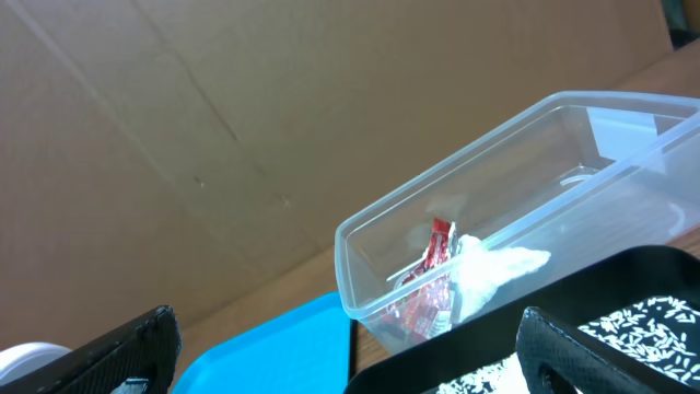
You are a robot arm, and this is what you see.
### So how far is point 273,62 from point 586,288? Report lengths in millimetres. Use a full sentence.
Between point 273,62 and point 586,288, the distance is 495 millimetres.

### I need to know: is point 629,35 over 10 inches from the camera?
Yes

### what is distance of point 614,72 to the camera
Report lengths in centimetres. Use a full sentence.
The depth of point 614,72 is 56.9 centimetres.

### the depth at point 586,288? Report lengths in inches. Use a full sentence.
The z-distance from the camera to point 586,288 is 10.4 inches.

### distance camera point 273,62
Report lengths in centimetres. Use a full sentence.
Point 273,62 is at a depth of 55.2 centimetres.

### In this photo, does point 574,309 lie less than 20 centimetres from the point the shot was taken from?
No

